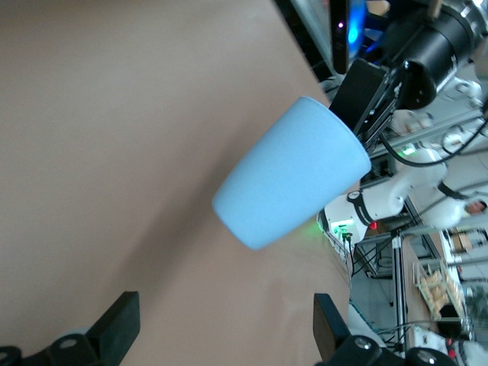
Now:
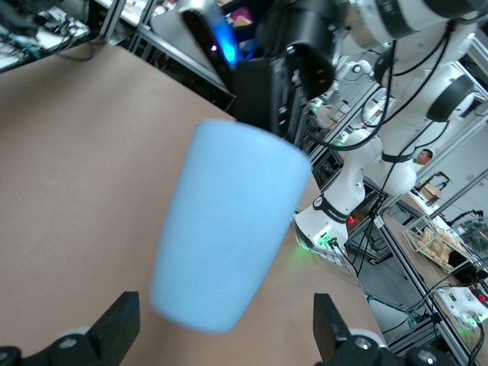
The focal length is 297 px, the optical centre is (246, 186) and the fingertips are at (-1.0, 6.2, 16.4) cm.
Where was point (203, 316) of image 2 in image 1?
[244, 232]
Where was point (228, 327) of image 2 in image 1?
[256, 247]
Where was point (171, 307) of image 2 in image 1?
[226, 215]
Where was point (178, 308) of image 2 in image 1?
[230, 218]
